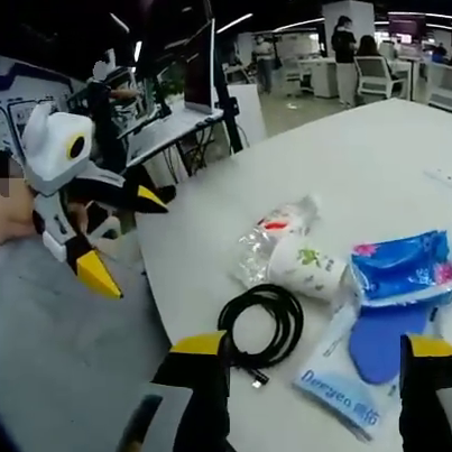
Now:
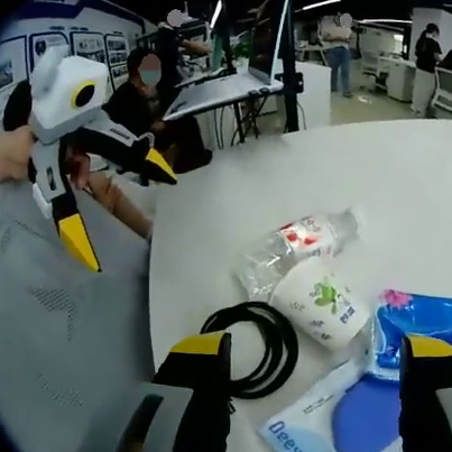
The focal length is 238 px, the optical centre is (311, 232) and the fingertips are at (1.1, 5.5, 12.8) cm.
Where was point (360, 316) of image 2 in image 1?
[339, 263]
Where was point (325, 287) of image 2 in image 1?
[306, 250]
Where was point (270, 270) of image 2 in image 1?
[258, 260]
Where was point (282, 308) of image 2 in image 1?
[278, 280]
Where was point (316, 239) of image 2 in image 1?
[287, 223]
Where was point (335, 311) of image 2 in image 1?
[320, 265]
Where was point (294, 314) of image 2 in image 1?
[289, 280]
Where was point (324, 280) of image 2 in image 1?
[303, 246]
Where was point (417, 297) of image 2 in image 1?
[382, 244]
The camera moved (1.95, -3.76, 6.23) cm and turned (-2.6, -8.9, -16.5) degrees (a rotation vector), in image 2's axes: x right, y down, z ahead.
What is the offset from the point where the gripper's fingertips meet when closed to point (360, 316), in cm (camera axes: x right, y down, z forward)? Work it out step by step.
Same point in image 1: (339, 263)
Lens distortion: too large to triangulate
Estimated depth ≈ 19.7 cm
Right of the camera ≈ 4.3 cm
Down from the camera ≈ 7.4 cm
From the fingertips = (right, down, depth) − fingertips = (4.3, 7.4, 19.7) − (1.1, 5.5, 12.8) = (3.2, 1.9, 6.9) cm
Is that point where the fingertips would close? no
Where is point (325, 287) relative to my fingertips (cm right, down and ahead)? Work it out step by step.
Same point in image 1: (306, 250)
Lens distortion: small
With the camera's turn undone = (306, 250) rotated by (2.6, 8.9, 16.5) degrees = (339, 243)
Parallax in y = 243 − 287 = -44 px
Pixels from centre = 243 − 232 = 11 px
Depth = (focal length × move down − pixels from centre × move ahead) ÷ parallax = (238 × (-3.76) − 11 × 6.23) ÷ (-44) = (-894.88 − 68.53) ÷ (-44) = -963.41 ÷ (-44) = 21.9 cm
Right of the camera = (x − centre x) × depth ÷ focal length = (325 − 311) × 21.9 ÷ 238 = 1.3 cm
Down from the camera = (y − centre y) × depth ÷ focal length = (287 − 232) × 21.9 ÷ 238 = 5.1 cm
From the fingertips = (right, down, depth) − fingertips = (1.3, 5.1, 21.9) − (1.1, 5.5, 12.8) = (0.2, -0.4, 9.1) cm
Is that point where the fingertips would close? no
